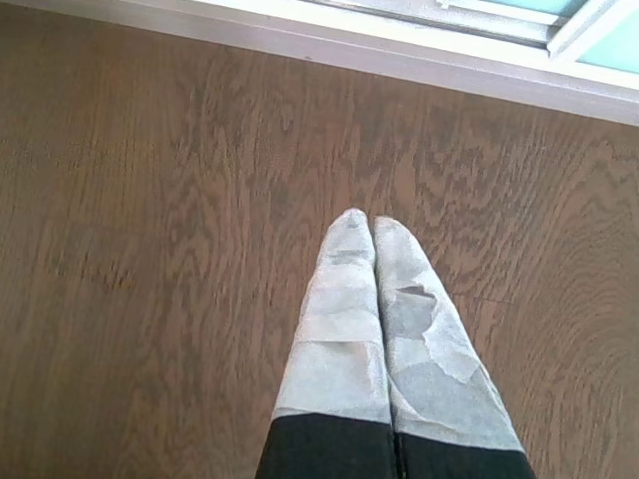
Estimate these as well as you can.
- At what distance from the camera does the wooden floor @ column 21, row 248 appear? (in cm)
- 60.6 centimeters
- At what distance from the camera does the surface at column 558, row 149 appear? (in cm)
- 63.6 centimeters
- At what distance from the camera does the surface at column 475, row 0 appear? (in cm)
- 54.4 centimeters
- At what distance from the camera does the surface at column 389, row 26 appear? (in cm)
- 56.6 centimeters
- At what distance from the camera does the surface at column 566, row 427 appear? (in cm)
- 61.7 centimeters
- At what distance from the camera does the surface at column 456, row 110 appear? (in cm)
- 63.5 centimeters
